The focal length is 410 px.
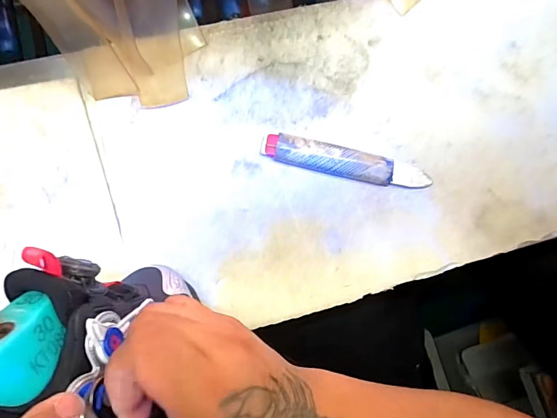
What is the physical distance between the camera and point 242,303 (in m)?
0.373

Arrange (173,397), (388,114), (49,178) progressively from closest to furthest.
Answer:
1. (173,397)
2. (49,178)
3. (388,114)

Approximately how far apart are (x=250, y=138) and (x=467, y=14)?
0.886ft

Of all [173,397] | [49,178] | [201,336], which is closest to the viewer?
[173,397]

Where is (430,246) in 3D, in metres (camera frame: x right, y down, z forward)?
(0.147, 0.036, 0.396)

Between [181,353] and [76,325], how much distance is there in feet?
0.215

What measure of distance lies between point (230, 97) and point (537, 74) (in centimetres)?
32.3

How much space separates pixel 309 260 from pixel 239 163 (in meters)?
0.114

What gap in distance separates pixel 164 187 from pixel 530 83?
1.281 feet

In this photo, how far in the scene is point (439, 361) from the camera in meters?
1.030

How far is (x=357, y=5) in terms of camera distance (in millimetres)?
426

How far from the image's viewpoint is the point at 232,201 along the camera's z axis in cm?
38.7

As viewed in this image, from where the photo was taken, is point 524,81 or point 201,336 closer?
point 201,336

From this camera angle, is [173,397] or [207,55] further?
[207,55]

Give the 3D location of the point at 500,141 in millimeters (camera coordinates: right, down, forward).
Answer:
(231, -70, 425)

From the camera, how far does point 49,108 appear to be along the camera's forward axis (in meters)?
0.380

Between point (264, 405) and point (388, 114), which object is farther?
point (388, 114)

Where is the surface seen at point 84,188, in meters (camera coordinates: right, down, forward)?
(-0.178, -0.019, 0.377)

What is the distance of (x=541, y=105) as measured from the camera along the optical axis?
1.400ft

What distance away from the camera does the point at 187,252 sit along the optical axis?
37.8 cm

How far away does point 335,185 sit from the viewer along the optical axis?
1.304 feet

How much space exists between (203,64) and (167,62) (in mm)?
34

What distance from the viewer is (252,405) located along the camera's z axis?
198mm
